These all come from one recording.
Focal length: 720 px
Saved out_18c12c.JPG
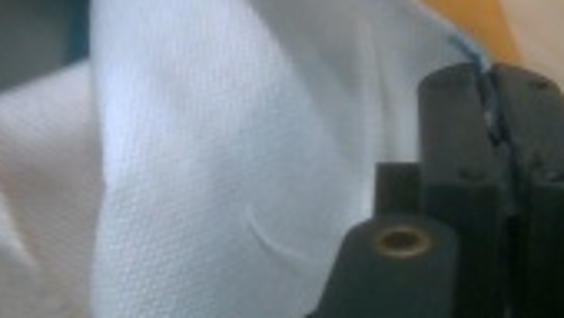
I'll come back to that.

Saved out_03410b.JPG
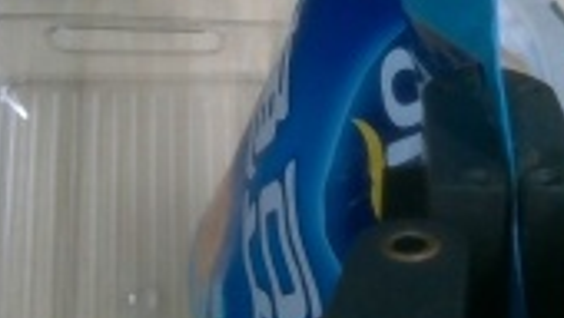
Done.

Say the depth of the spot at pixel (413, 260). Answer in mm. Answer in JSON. {"estimate_mm": 70}
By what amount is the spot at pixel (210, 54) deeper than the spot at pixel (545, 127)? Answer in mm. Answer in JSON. {"estimate_mm": 360}
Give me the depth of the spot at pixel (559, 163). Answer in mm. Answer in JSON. {"estimate_mm": 80}
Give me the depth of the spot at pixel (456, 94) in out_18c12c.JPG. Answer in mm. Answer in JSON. {"estimate_mm": 106}
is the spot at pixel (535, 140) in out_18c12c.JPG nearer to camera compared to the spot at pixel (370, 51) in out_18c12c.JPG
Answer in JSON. {"estimate": true}
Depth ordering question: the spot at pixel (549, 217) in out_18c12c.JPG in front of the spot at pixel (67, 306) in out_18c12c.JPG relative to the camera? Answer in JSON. {"estimate": true}
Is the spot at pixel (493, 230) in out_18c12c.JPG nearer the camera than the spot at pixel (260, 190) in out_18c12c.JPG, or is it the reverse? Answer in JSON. {"estimate": "spot at pixel (493, 230) in out_18c12c.JPG"}
